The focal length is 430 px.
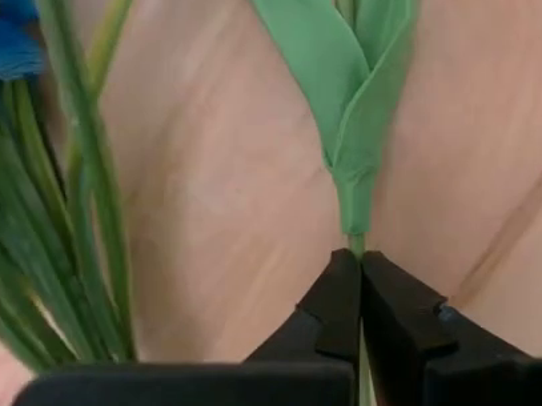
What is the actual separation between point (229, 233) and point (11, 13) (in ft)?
0.275

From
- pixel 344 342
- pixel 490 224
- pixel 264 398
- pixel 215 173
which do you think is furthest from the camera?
pixel 215 173

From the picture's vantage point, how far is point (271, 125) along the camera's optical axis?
0.121m

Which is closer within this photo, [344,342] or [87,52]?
[344,342]

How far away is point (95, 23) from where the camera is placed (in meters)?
0.133

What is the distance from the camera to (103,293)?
12.4 cm

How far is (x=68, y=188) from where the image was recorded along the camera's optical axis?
0.124 metres

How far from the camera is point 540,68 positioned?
0.101 meters

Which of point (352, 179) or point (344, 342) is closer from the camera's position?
point (344, 342)

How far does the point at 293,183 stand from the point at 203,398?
0.087 metres

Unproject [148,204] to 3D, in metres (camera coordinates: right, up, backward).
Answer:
(-0.036, 0.000, -0.131)

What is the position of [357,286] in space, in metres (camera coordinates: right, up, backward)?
(0.016, -0.016, -0.080)

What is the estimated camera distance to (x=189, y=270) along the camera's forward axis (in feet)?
0.422

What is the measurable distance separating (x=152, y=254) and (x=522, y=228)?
103 mm

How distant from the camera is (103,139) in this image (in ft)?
0.400

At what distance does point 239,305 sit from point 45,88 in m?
0.084

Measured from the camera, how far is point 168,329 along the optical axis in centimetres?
13.1
